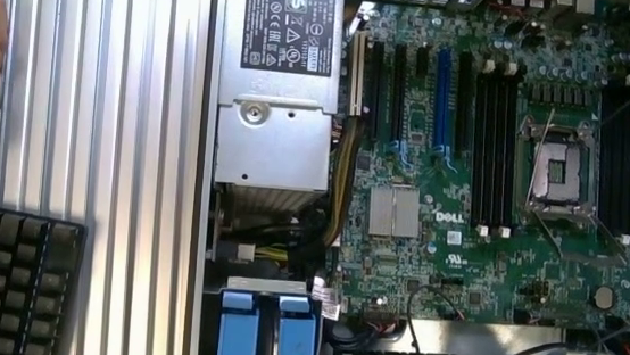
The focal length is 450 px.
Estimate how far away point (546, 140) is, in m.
0.405
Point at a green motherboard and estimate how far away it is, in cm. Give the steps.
Position in the image: (531, 270)
Edges: (481, 322), (495, 11)
Size in the image = √((495 − 481)² + (322 − 11)²) = 311 px
True size ≈ 28.6 cm
Depth = focal length × true size ÷ size in the image = 450 × 28.6 ÷ 311 = 41.4 cm
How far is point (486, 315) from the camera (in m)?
0.398
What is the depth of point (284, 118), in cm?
24.5
